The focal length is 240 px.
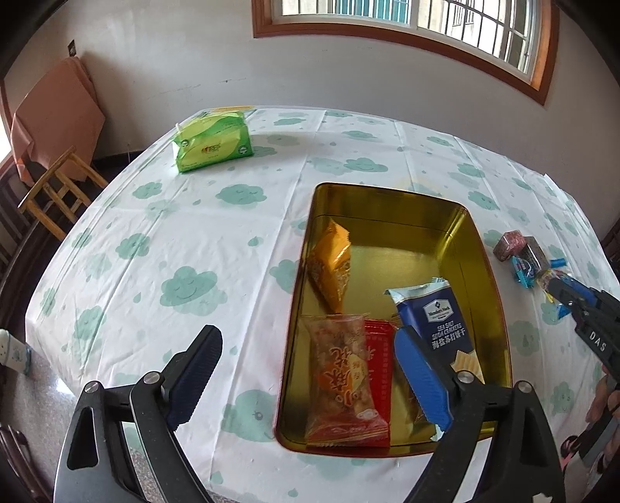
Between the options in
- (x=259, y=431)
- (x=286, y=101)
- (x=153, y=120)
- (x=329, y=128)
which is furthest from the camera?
(x=153, y=120)

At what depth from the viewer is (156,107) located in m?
1.126

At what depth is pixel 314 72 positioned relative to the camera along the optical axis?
88.6cm

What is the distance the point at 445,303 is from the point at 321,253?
11.0 centimetres

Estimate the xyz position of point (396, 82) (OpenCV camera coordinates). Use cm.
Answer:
(41.6, -85.3, 83.2)

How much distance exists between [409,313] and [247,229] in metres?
0.193

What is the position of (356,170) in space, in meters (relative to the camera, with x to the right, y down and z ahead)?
(0.073, -0.139, 0.337)

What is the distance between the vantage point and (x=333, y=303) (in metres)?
0.195

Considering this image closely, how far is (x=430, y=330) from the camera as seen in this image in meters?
0.151

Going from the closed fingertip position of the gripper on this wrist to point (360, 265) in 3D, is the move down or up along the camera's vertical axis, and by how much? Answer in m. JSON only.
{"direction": "up", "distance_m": 0.033}

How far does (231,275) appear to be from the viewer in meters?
0.230

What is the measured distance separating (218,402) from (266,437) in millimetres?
48

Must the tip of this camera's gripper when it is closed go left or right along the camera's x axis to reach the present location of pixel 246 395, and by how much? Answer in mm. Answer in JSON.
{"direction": "left", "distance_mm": 49}

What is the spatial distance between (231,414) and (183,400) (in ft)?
0.374

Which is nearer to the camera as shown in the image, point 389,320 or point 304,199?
point 389,320

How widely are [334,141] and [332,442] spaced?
43.5 centimetres

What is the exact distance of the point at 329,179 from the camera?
0.321 metres

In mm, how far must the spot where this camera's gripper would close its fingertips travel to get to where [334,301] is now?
67

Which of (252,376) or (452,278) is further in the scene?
(452,278)

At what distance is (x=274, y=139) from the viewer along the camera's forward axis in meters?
0.399

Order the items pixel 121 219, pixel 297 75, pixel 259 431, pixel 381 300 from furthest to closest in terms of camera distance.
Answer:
pixel 297 75 → pixel 121 219 → pixel 381 300 → pixel 259 431

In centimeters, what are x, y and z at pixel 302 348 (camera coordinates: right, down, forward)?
(-0.5, 6.5, 17.2)

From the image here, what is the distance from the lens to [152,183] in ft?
1.097

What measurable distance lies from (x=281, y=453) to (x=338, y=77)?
1.288 metres

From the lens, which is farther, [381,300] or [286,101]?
[286,101]

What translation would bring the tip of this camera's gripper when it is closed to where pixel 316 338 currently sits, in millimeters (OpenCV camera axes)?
(6, 17, 29)

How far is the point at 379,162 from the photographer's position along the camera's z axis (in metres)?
0.354
